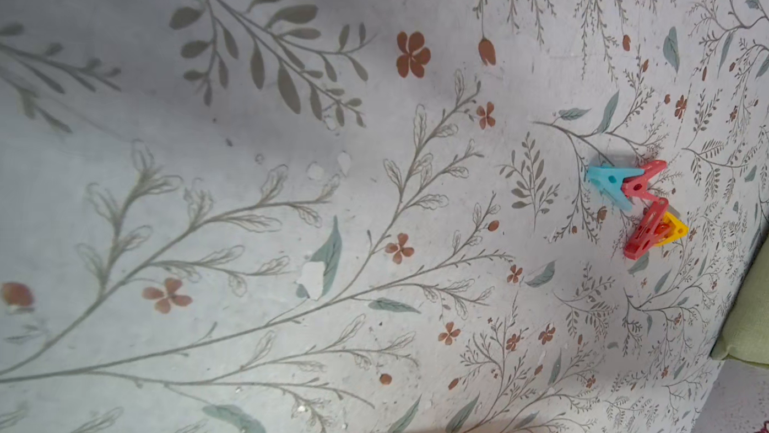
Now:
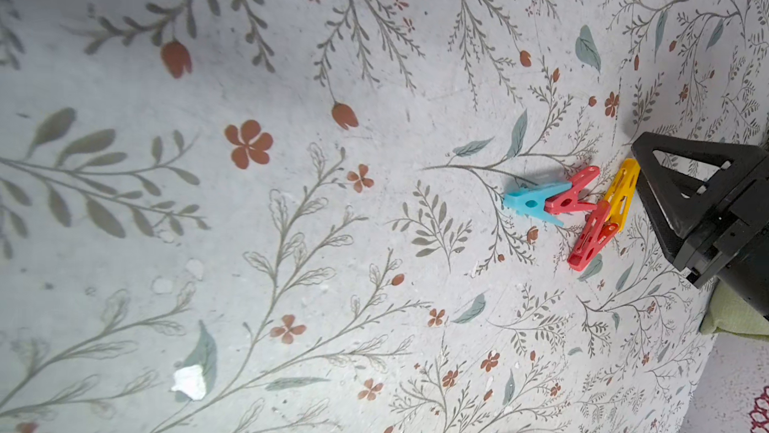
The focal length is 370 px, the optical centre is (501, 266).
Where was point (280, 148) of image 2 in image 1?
[434, 66]
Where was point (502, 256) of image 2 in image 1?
[575, 228]
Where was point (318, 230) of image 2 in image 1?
[444, 155]
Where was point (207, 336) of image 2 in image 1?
[337, 235]
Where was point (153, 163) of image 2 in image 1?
[338, 49]
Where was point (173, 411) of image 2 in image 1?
[291, 304]
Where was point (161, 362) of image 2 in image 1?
[294, 250]
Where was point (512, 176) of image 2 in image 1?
[597, 151]
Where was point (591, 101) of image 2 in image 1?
[666, 98]
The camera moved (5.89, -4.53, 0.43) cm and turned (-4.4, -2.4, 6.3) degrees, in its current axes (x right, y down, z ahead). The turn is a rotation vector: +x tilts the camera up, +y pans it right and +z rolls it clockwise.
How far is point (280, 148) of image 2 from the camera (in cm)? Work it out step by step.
Match in image 1: (434, 66)
Lens distortion: small, but non-square pixels can throw off triangulation
Estimated depth ≈ 15.3 cm
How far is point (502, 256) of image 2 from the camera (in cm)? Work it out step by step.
Match in image 1: (575, 228)
Lens distortion: small
Without the rotation = (575, 228) rotated by (4.4, 2.4, -6.3) degrees = (586, 190)
Shift in x = 586 - 502 = 84 px
Pixels from centre = 586 - 501 = 85 px
Depth = (focal length × move right - pixels from centre × move ahead) / shift = (370 × 5.89 - 85 × 0.43) / 84 = (2179.3 - 36.55) / 84 = 2142.75 / 84 = 25.5 cm
